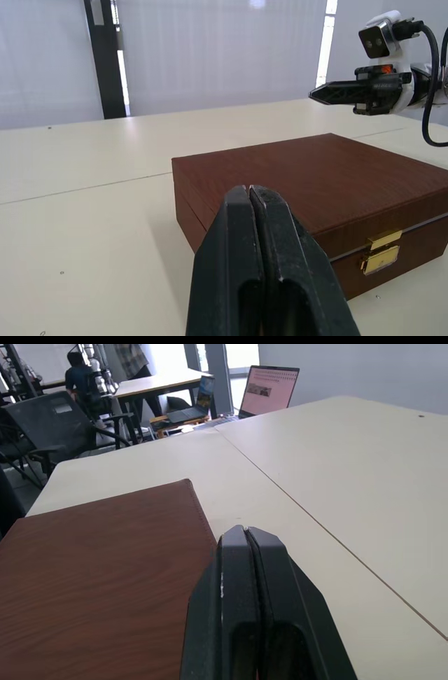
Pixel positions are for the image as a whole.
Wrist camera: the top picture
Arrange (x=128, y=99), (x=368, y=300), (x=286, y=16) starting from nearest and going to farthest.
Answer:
(x=368, y=300) → (x=128, y=99) → (x=286, y=16)

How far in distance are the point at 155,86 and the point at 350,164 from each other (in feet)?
2.625

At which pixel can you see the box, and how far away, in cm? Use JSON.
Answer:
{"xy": [315, 188], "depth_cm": 22.0}

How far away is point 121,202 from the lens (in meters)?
0.349

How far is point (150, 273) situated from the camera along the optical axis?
0.796ft

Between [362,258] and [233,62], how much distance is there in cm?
93.9

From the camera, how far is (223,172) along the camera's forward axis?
9.31 inches

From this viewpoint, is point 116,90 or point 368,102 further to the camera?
point 116,90

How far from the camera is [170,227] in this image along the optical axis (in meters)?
0.303

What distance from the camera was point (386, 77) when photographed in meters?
0.329

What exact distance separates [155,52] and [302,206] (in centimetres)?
84.6

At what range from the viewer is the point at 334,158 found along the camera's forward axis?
10.95 inches

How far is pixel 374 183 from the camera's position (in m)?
0.227

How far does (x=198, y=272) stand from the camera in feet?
0.206

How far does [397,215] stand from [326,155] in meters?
0.103

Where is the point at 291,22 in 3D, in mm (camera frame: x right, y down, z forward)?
(257, -562, 1073)

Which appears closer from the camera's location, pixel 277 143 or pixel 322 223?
pixel 322 223

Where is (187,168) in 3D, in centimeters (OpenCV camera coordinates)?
(-3.3, 0.2, 24.8)
